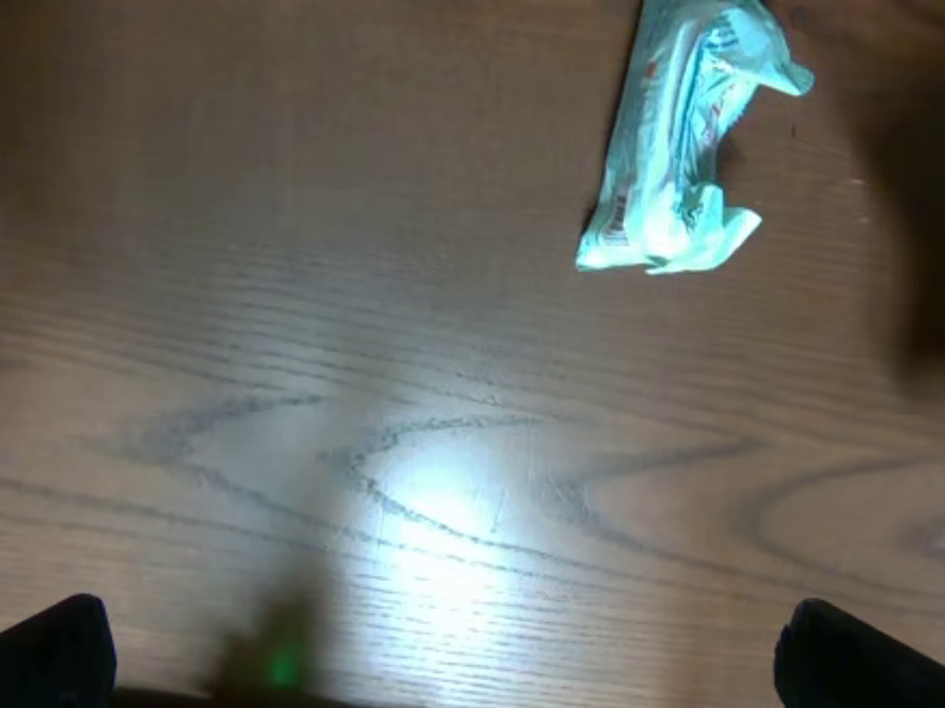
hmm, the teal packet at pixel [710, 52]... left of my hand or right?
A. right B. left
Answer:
A
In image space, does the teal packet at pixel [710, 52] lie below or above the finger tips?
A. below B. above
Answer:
B
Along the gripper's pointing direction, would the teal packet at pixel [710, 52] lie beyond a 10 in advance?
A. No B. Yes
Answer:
A
